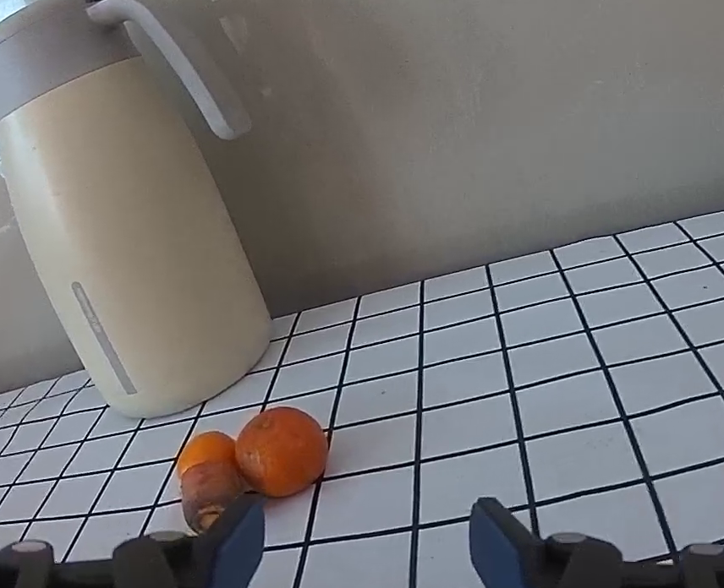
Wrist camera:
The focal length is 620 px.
Query: Looking at this photo, what's the depth of point 405,487? Round it. Answer in a sentence.
Result: Point 405,487 sits 26 centimeters from the camera.
Query: Compared to point 112,225, how much farther from the lens is point 351,306? Round it. Answer in a sentence.
Result: From the viewpoint, point 351,306 is farther than point 112,225 by approximately 11 centimeters.
Query: Of point 694,149 and point 538,375, which has the smaller depth? Answer in a sentence.
Result: For point 694,149 versus point 538,375, closer to the camera is point 538,375.
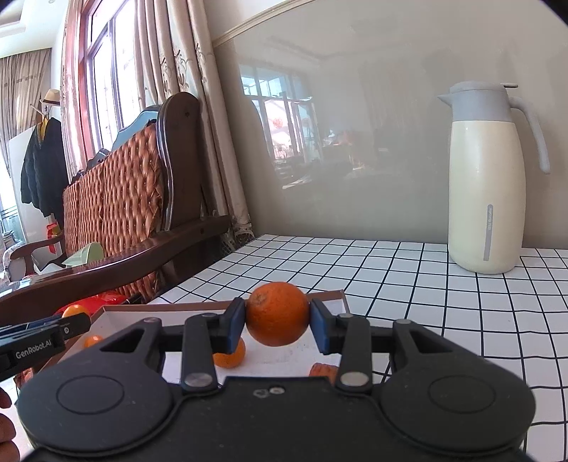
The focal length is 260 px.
Query: Looking at this photo, what's the depth of point 71,295? Round it. Answer in a sentence.
Result: Point 71,295 sits 34 centimeters from the camera.
Query: Of point 413,150 and point 144,44, which has the smaller depth? Answer in a sentence.
Result: For point 413,150 versus point 144,44, closer to the camera is point 413,150.
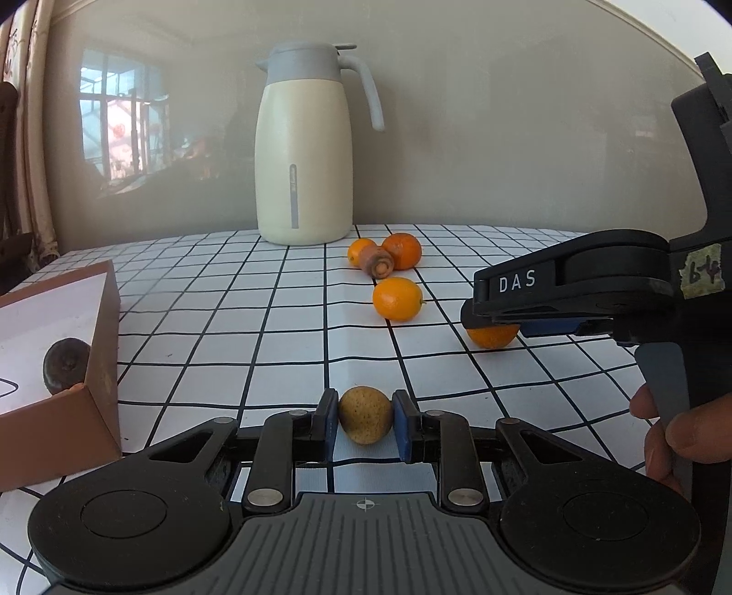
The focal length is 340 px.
Query: Looking at this photo, what's the depth of point 404,78? Round it. Answer in a sentence.
Result: Point 404,78 sits 45 centimeters from the camera.
Query: Of point 192,494 and point 91,424, which has the smaller depth? Answer in a sentence.
Result: For point 192,494 versus point 91,424, closer to the camera is point 192,494.
